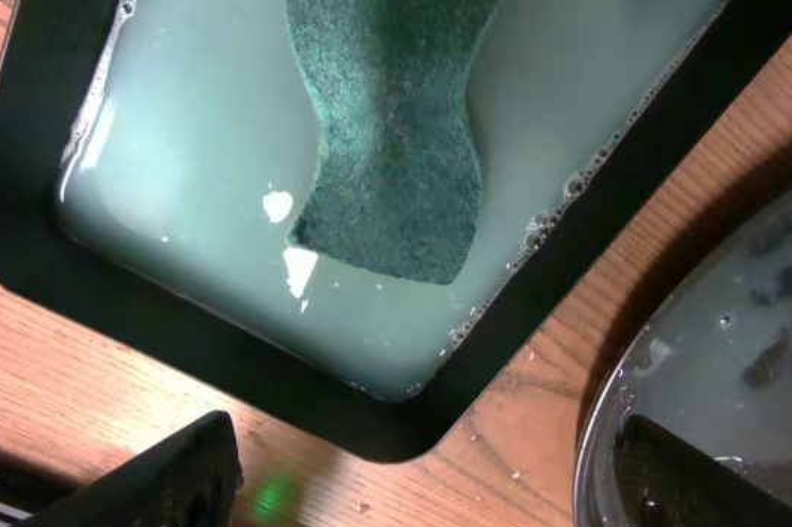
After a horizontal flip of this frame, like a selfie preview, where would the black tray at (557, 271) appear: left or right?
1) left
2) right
1
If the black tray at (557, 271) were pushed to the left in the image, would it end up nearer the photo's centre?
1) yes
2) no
1
